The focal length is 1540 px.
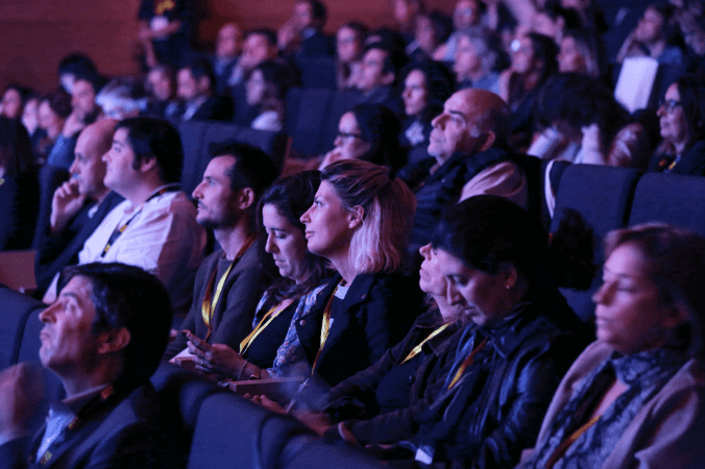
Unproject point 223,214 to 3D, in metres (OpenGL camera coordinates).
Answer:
(-0.35, 0.06, -4.18)

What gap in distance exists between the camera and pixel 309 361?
346 centimetres

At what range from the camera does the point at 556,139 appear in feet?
20.2

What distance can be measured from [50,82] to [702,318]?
12.6 metres

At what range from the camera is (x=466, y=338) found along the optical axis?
8.70 ft

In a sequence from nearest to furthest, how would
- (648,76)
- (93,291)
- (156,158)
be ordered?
(93,291), (156,158), (648,76)

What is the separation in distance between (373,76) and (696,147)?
3.98 meters

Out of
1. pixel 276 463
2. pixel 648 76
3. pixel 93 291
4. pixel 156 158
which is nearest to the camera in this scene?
pixel 276 463

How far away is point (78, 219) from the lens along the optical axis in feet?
19.0

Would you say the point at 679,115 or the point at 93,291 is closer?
the point at 93,291

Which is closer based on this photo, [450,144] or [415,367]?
[415,367]

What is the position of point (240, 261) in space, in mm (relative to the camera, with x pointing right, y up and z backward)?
(-298, -71, -4090)

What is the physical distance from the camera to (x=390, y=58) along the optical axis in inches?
359

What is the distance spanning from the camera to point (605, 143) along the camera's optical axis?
5637 mm

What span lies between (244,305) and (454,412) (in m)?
1.54

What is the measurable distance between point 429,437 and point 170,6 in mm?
12030

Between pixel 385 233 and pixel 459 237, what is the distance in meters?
0.89

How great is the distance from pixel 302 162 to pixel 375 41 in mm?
2344

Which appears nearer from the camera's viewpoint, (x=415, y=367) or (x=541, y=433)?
(x=541, y=433)

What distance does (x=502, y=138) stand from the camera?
5.28 m

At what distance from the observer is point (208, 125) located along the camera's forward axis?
7.05 metres

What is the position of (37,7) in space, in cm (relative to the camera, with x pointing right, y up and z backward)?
(-281, 202, -1369)

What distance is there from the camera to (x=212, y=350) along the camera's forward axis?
3.41 meters
